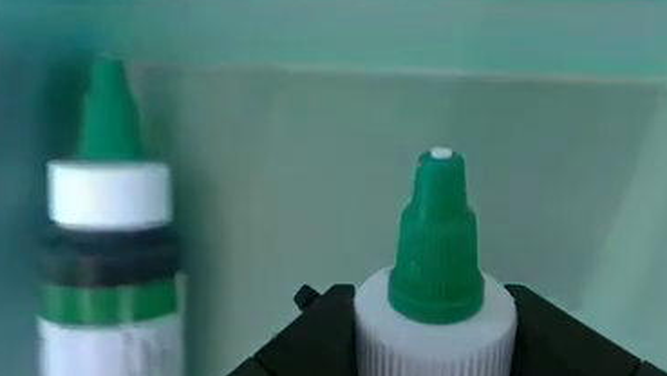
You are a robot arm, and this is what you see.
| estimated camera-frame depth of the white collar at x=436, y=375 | 0.079 metres |
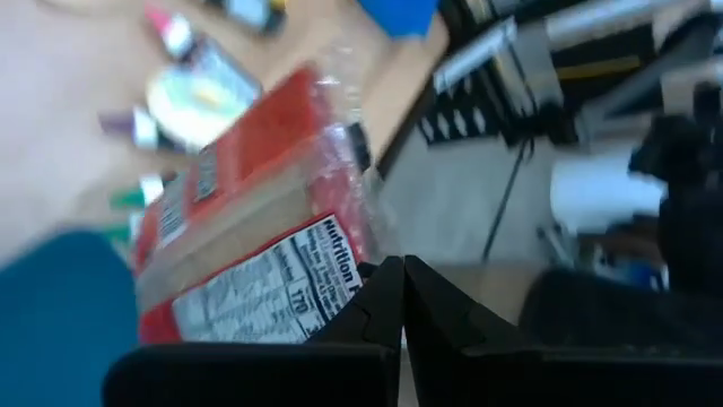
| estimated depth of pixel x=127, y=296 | 0.323 metres |
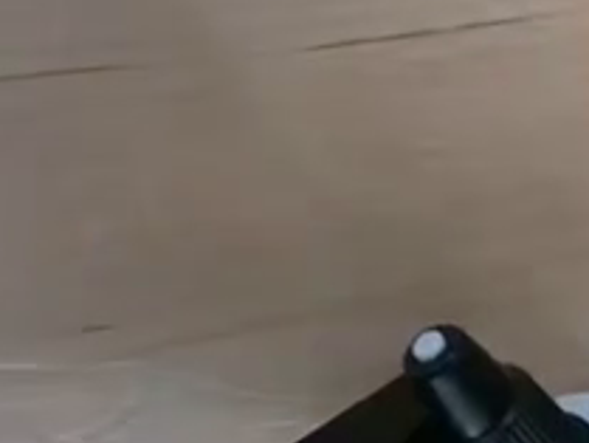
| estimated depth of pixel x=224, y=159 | 0.092 metres |
